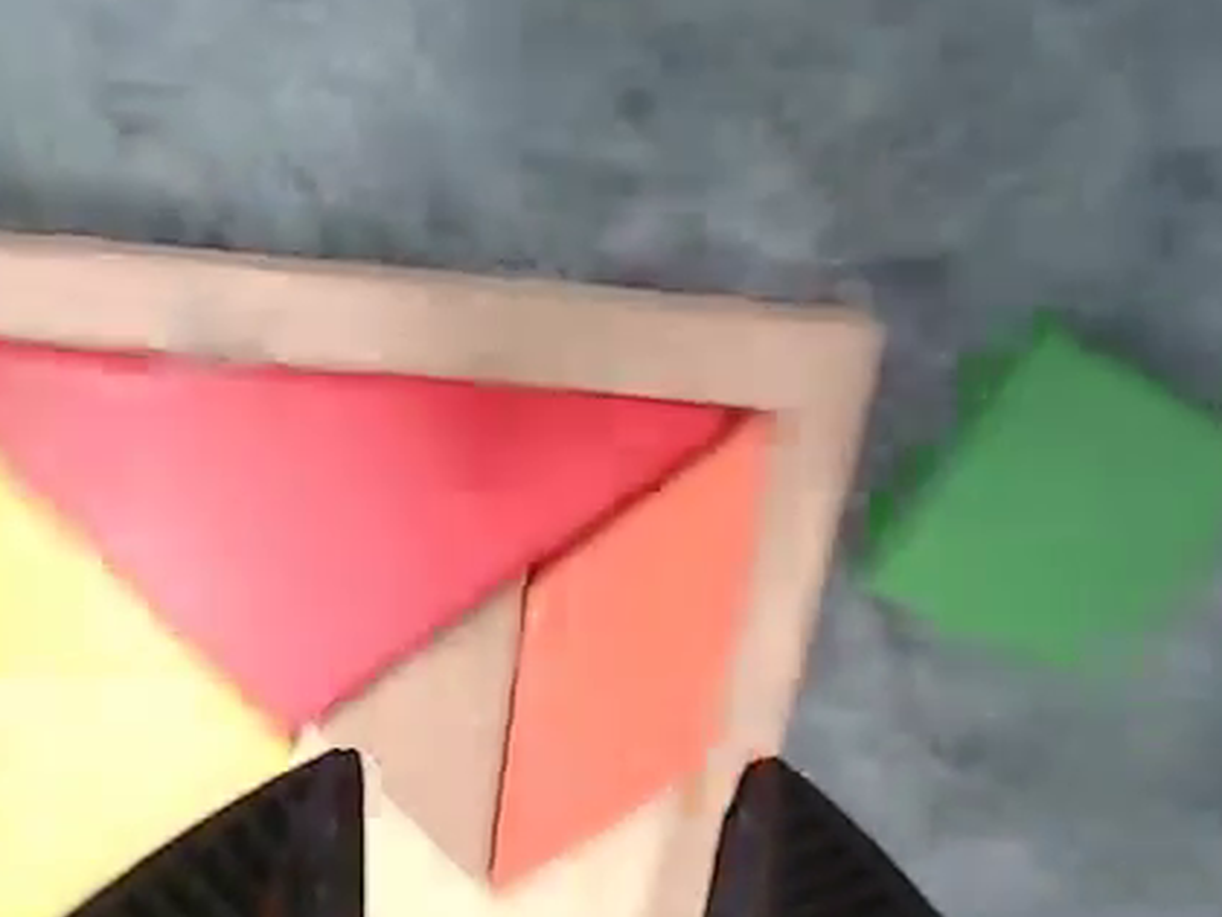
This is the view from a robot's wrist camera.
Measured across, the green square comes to 0.035 metres.
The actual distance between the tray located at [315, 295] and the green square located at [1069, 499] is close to 0.087 metres.
